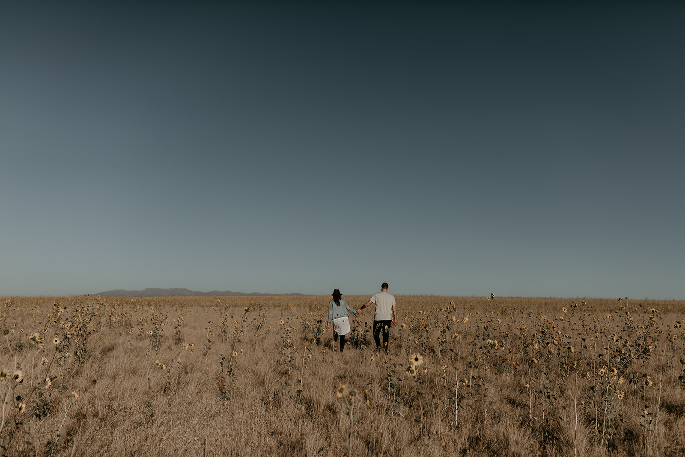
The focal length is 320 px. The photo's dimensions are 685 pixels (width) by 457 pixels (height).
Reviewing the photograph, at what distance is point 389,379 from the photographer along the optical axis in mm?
5262

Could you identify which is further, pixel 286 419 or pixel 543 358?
pixel 543 358

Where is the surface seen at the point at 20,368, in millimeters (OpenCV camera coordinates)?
(-3446, 1502, 3393)

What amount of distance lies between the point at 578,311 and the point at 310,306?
20359mm

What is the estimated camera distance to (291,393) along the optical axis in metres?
5.82

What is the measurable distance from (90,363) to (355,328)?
742 cm

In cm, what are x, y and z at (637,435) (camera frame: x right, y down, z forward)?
(412, 290, 444)

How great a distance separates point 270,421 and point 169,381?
2795 mm

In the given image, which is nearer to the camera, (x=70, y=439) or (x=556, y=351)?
(x=70, y=439)

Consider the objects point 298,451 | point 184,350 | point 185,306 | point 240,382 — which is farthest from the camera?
point 185,306

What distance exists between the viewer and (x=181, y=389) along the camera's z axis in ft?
19.6

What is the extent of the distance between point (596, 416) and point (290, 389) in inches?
201

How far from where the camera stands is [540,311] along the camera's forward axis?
23.4 m

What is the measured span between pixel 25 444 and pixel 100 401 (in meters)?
1.54

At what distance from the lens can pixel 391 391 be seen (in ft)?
18.5

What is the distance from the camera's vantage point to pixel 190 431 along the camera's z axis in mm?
4348

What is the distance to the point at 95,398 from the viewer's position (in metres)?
5.42

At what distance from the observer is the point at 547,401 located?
5.29 metres

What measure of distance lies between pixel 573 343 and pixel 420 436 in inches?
365

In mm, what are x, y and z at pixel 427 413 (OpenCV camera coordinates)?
(1355, 2963, 5082)

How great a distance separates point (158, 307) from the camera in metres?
22.0

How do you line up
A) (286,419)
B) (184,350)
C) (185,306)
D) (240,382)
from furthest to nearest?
(185,306)
(184,350)
(240,382)
(286,419)

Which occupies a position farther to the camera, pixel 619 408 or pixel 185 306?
pixel 185 306
